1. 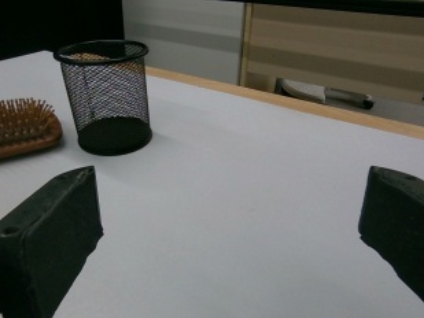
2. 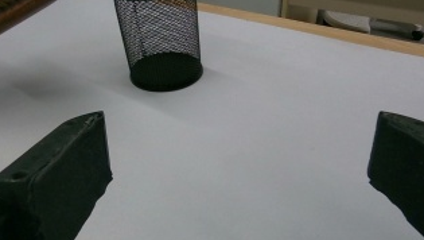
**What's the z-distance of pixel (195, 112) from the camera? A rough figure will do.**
11 in

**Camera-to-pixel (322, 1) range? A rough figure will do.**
53 in

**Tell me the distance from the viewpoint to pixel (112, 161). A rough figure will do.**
9 in

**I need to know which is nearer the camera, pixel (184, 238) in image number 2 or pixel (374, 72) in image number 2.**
pixel (184, 238) in image number 2

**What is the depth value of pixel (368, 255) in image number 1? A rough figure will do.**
8 in

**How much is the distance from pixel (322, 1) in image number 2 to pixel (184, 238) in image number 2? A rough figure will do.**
57 in

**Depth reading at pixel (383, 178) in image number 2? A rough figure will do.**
4 in

